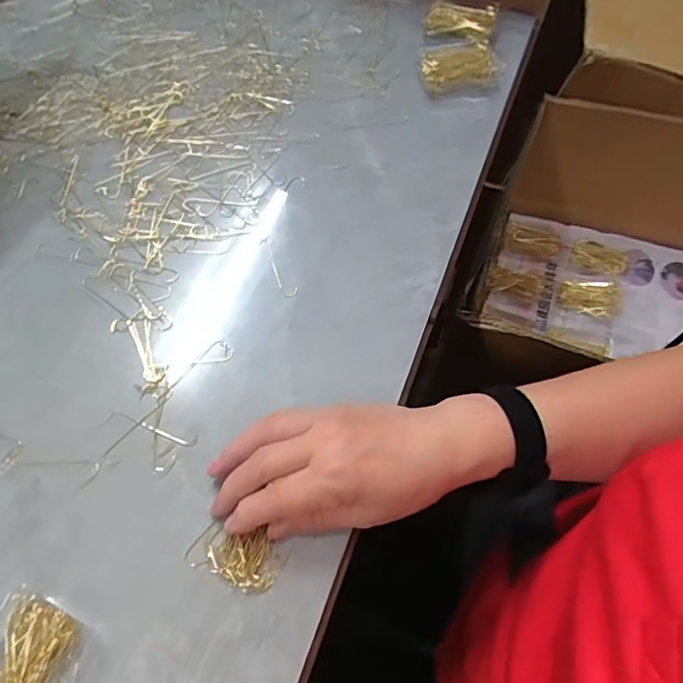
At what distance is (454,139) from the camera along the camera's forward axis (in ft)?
1.643

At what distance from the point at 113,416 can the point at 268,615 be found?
0.543ft

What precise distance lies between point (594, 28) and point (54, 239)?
826mm

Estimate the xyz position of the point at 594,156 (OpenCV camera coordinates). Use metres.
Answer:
(0.309, -0.226, 0.672)

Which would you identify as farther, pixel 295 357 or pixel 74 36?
pixel 74 36

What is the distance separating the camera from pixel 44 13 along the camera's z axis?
60.5 centimetres

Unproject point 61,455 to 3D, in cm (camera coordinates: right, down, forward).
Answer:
(-18.5, 7.5, 35.8)

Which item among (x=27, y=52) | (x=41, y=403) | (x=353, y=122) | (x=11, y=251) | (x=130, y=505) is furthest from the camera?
(x=27, y=52)

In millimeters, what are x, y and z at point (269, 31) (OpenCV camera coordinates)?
(-79, -337, 589)

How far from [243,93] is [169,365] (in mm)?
301

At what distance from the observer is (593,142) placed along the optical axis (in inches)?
25.76

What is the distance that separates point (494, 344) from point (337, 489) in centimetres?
25.2

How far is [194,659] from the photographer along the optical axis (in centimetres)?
30.2

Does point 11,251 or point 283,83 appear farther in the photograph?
point 283,83

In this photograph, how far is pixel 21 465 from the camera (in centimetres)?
35.5

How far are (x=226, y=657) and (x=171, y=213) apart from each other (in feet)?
1.085

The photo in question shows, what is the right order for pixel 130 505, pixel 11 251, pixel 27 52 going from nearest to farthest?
pixel 130 505 < pixel 11 251 < pixel 27 52

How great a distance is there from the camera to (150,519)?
1.104 ft

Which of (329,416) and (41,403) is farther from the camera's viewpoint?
(41,403)

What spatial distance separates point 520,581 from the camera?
37.1 centimetres

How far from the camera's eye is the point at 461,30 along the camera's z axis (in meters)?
0.565

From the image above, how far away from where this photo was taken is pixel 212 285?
0.423 m

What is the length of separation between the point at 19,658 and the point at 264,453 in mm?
167
